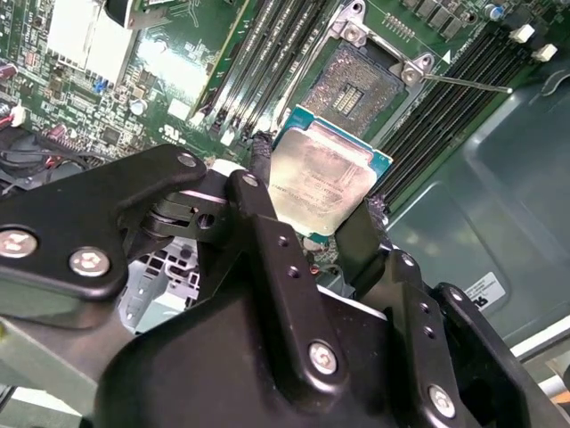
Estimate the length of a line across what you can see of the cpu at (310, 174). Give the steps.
True size ≈ 4.2 cm
Edges: (272, 152), (358, 203)
Size in the image = √((358 - 272)² + (203 - 152)²) = 100 px
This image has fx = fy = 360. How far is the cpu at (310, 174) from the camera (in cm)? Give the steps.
Distance = focal length · true size / size in the image = 360 · 4.2 / 100 = 15.1 cm
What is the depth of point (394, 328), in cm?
8.8
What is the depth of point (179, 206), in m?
0.099
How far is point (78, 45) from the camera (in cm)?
21.6
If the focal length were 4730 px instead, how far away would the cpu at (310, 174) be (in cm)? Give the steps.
Distance = focal length · true size / size in the image = 4730 · 4.2 / 100 = 198.7 cm
